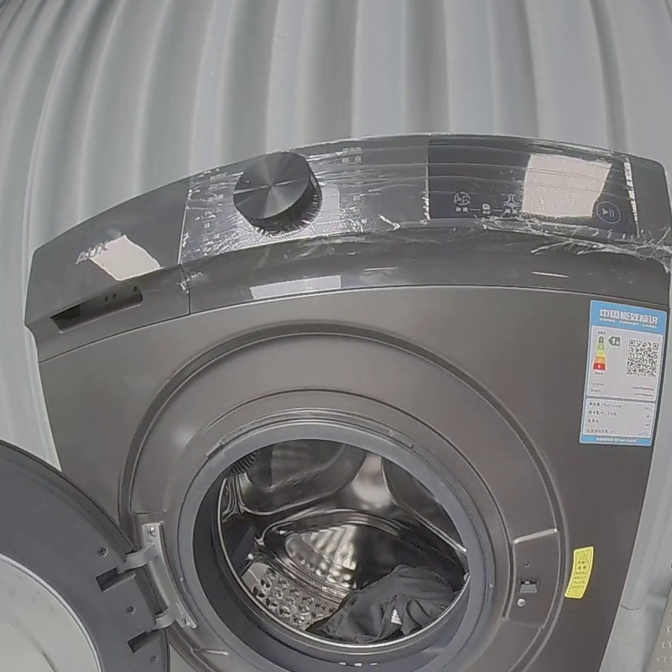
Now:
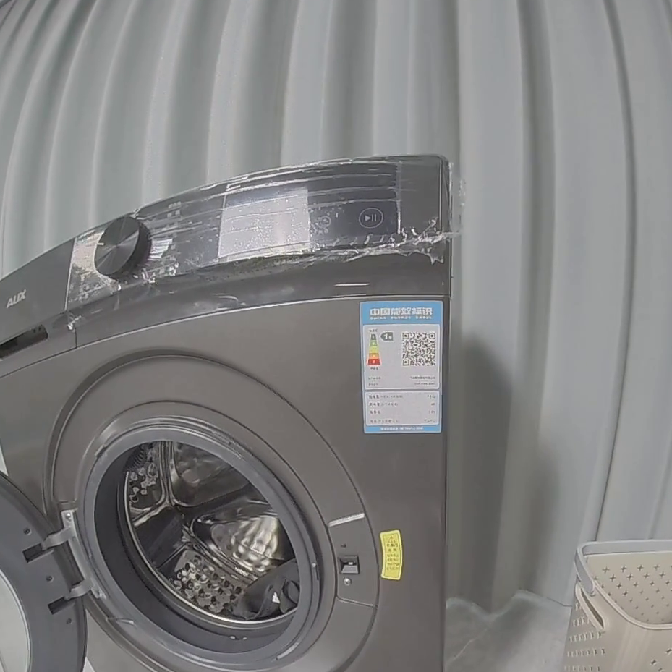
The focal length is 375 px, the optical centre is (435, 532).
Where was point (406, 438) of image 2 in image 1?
[618, 451]
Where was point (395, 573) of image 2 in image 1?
[579, 592]
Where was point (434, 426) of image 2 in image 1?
[646, 439]
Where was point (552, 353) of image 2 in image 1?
hidden
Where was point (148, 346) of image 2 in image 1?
[307, 319]
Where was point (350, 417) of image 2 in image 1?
[565, 424]
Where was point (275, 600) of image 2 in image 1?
[395, 620]
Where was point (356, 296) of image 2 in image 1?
[586, 292]
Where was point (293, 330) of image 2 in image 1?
[513, 320]
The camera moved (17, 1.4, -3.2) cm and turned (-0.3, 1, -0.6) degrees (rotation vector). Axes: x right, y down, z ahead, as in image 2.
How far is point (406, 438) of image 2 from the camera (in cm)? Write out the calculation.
Same point in image 1: (618, 451)
Lens distortion: too large to triangulate
Estimated depth ≈ 31.9 cm
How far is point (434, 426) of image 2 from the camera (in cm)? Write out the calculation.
Same point in image 1: (646, 439)
Lens distortion: too large to triangulate
Estimated depth ≈ 31.5 cm
